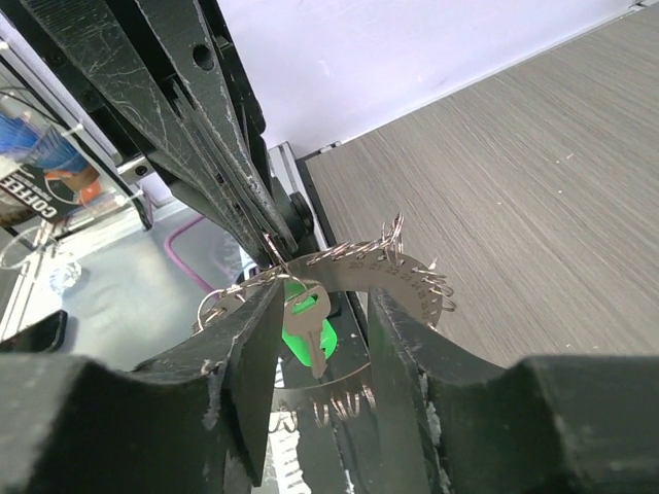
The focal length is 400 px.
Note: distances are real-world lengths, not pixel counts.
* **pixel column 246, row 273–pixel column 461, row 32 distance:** 568 mm
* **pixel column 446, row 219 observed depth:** 532 mm
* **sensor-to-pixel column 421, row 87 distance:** 768 mm
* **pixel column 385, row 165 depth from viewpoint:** 644 mm
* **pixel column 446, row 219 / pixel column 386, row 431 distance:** 460 mm
